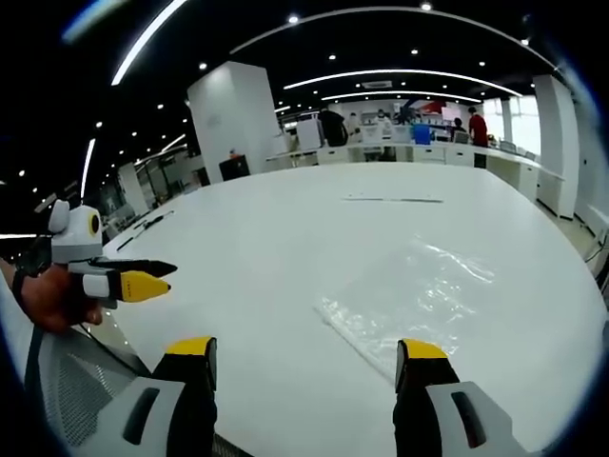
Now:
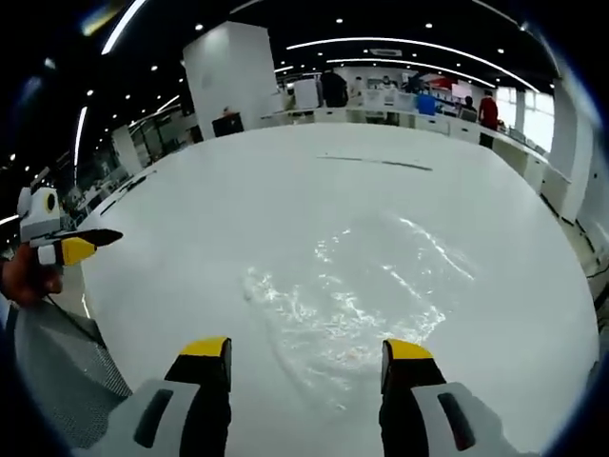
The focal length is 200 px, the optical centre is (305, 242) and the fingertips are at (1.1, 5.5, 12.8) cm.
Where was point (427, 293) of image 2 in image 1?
[457, 305]
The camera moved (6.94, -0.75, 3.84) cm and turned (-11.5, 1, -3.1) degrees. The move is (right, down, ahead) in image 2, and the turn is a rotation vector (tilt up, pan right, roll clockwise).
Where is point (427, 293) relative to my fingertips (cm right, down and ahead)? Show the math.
Match in image 1: (457, 305)
Lens distortion: too large to triangulate
Depth by eye ≈ 16.7 cm
Right of the camera ≈ 12.0 cm
Down from the camera ≈ 5.0 cm
From the fingertips = (right, down, depth) − fingertips = (12.0, 5.0, 16.7) − (1.1, 5.5, 12.8) = (10.9, -0.5, 3.9) cm
If I closed now, would that point be between the fingertips? no
